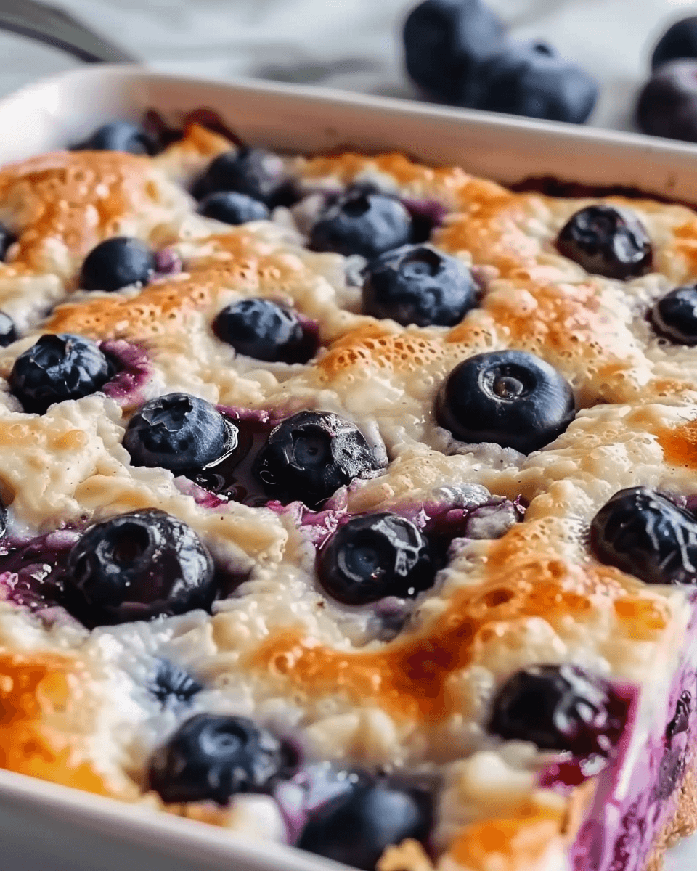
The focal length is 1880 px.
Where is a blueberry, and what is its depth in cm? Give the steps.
Position in the image: (139, 570)
Edge pixels: (65, 582), (210, 557)
Span in the image = sqrt((210 - 65)^2 + (582 - 557)^2) = 147 px
Physical span ≈ 1.6 cm
Depth = focal length * physical span / span in the image = 1880 * 1.6 / 147 = 20.5 cm
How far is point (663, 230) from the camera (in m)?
0.267
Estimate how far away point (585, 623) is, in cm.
19.7
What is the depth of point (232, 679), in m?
0.197
